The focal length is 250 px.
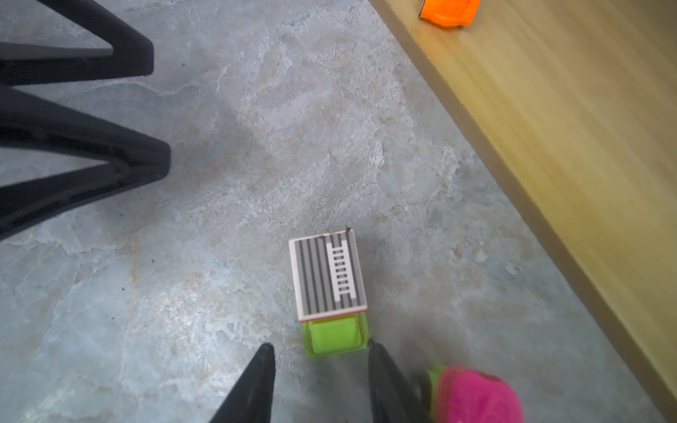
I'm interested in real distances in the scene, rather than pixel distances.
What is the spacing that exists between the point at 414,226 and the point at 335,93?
8.9 centimetres

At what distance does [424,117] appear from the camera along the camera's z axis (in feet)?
0.510

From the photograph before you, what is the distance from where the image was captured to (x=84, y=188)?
7.5cm

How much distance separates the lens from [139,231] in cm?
12.9

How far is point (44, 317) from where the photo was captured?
0.378 feet

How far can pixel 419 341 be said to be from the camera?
125 mm

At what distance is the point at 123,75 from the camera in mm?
111

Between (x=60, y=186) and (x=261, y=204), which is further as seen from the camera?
(x=261, y=204)

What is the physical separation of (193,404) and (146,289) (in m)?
0.057

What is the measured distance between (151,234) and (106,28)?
88 millimetres

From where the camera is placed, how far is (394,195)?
142 mm

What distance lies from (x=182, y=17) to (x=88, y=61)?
0.292 feet

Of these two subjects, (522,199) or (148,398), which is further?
(522,199)

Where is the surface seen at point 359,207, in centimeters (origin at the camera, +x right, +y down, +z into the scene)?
(1.1, -0.2, 13.9)

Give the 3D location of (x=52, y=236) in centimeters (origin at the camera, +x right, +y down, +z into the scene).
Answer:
(-15.6, 1.2, 12.5)

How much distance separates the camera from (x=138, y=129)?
143mm

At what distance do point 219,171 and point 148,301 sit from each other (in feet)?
0.238

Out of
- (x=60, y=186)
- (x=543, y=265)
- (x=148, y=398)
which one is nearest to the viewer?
(x=60, y=186)

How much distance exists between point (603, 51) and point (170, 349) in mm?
282

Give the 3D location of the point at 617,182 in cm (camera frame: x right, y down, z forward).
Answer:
(14.2, -1.4, 13.9)

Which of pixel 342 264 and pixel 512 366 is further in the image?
pixel 512 366

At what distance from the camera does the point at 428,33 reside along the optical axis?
157mm

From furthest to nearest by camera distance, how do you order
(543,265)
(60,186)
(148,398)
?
1. (543,265)
2. (148,398)
3. (60,186)
